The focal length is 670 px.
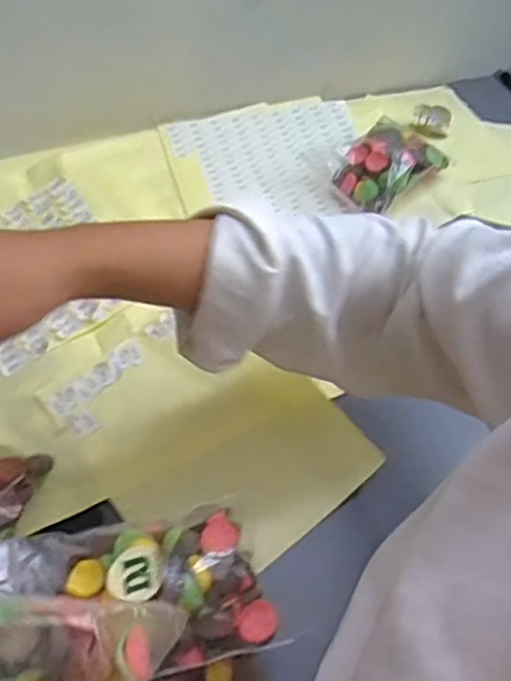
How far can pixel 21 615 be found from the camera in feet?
0.773

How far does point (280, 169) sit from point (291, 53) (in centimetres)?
26.5

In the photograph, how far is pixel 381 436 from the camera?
1.441 ft

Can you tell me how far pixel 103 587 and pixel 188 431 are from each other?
13.4cm

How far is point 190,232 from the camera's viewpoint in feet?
1.095

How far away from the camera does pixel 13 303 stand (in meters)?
0.300

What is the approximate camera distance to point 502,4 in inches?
28.87

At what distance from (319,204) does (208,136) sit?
0.446ft

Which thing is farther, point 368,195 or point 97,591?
point 368,195

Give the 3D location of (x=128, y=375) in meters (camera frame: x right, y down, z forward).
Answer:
(-0.091, 0.025, 0.490)

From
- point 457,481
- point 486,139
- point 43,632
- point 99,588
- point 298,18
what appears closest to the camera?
point 43,632

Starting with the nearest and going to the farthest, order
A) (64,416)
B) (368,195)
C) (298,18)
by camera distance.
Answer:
(64,416)
(368,195)
(298,18)

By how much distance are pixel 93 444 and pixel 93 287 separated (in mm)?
178

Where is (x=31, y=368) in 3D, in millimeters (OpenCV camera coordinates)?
(-161, 20, 494)

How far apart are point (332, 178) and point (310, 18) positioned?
0.815 feet

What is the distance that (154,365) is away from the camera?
0.491 metres

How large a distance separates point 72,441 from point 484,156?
1.547 ft

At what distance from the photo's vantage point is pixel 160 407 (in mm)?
473

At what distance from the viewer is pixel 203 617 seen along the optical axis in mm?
350

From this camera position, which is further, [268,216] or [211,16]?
[211,16]

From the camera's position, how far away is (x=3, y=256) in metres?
0.299

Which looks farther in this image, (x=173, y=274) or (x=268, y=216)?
(x=268, y=216)

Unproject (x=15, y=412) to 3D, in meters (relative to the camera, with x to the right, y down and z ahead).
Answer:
(-0.164, 0.049, 0.473)
